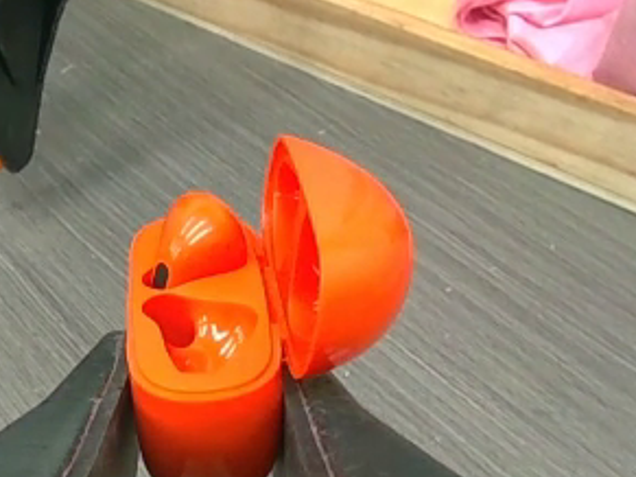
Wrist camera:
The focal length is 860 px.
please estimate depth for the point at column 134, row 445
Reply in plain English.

That's 12.6 cm.

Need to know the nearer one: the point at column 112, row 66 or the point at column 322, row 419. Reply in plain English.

The point at column 322, row 419 is closer to the camera.

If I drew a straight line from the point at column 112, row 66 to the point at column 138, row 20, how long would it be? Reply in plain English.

roughly 5.9 cm

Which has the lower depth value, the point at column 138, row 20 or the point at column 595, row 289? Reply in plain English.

The point at column 595, row 289, it seems.

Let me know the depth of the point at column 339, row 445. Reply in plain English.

9.5 cm or so.

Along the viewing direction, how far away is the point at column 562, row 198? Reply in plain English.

It's roughly 45.1 cm from the lens.

